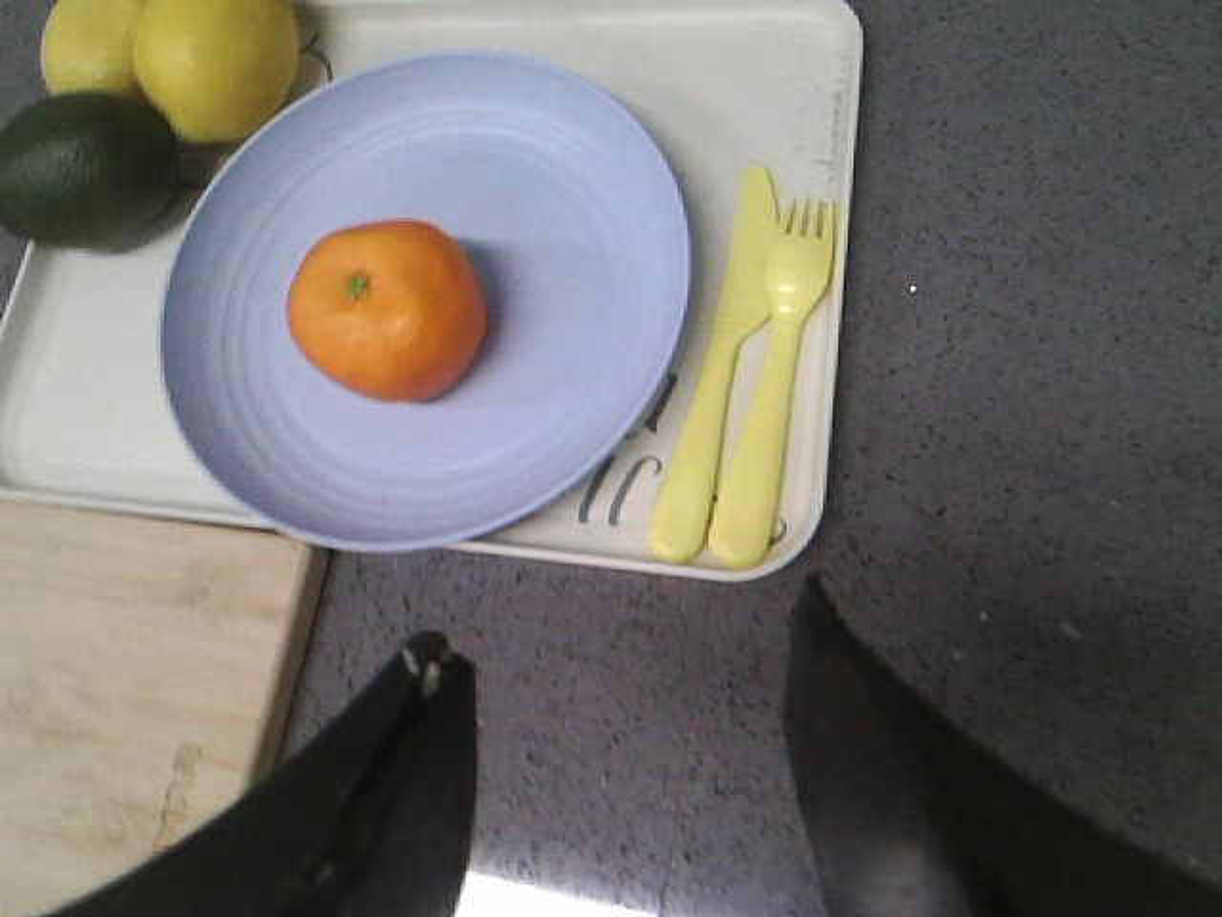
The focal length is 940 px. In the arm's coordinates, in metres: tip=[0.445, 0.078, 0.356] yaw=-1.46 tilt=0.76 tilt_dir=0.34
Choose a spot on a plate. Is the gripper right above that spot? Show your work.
Plate: at (506, 151)
Going straight down, the gripper lands at: (770, 765)
Gap right in the picture ≈ -0.094 m
Gap up in the picture ≈ 0.258 m
Picture right, in the arm's axes = (cos(yaw), sin(yaw)) = (cos(-1.46), sin(-1.46)) = (0.111, -0.994)
Picture up, in the arm's axes = (-sin(yaw), cos(yaw)) = (0.994, 0.111)
Move = gap right × picture right + gap up × picture up = -0.094 × (0.111, -0.994) + 0.258 × (0.994, 0.111) = (0.246, 0.122) m
New position = tip + move = (0.445, 0.078) + (0.246, 0.122) = (0.691, 0.200) m
Distance to move = √(0.246² + 0.122²) = 0.275 m
Lined up (within 0.02 m)? 0.275 ≥ 0.02, so no
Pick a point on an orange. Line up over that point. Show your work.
Orange: at (388, 314)
Going straight down, the gripper lands at: (770, 765)
Gap right in the picture ≈ -0.118 m
Gap up in the picture ≈ 0.152 m
Picture right, in the arm's axes = (cos(yaw), sin(yaw)) = (cos(-1.46), sin(-1.46)) = (0.111, -0.994)
Picture up, in the arm's axes = (-sin(yaw), cos(yaw)) = (0.994, 0.111)
Move = gap right × picture right + gap up × picture up = -0.118 × (0.111, -0.994) + 0.152 × (0.994, 0.111) = (0.138, 0.134) m
New position = tip + move = (0.445, 0.078) + (0.138, 0.134) = (0.583, 0.212) m
Distance to move = √(0.138² + 0.134²) = 0.192 m
Lined up already (within 0.02 m)? 0.192 ≥ 0.02, so no
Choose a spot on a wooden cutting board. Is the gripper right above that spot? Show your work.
Wooden cutting board: at (155, 635)
Going straight down, the gripper lands at: (770, 765)
Gap right in the picture ≈ -0.232 m
Gap up in the picture ≈ 0.052 m
Picture right, in the arm's axes = (cos(yaw), sin(yaw)) = (cos(-1.46), sin(-1.46)) = (0.111, -0.994)
Picture up, in the arm's axes = (-sin(yaw), cos(yaw)) = (0.994, 0.111)
Move = gap right × picture right + gap up × picture up = -0.232 × (0.111, -0.994) + 0.052 × (0.994, 0.111) = (0.026, 0.236) m
New position = tip + move = (0.445, 0.078) + (0.026, 0.236) = (0.471, 0.314) m
Distance to move = √(0.026² + 0.236²) = 0.237 m
Lined up (within 0.02 m)? 0.237 ≥ 0.02, so no
